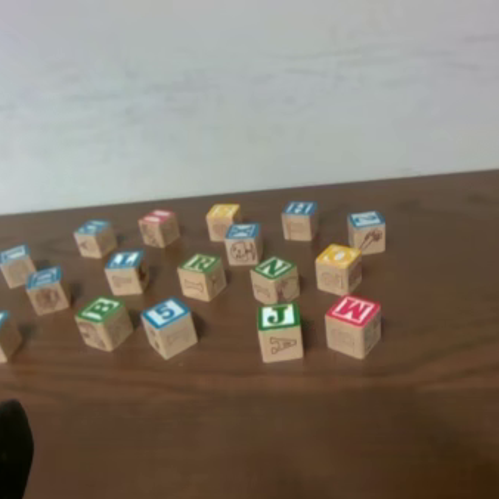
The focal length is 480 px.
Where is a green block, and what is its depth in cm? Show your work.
Position in the image: (278, 316)
Edges: (259, 319), (298, 313)
Apparent span = sqrt((298 - 259)^2 + (319 - 313)^2) = 39 px
Real span: about 2.8 cm
Depth = focal length * real span / apparent span = 480 * 2.8 / 39 = 34.5 cm
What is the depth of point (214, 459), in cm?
28.4
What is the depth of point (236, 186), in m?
0.616
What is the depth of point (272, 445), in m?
0.287
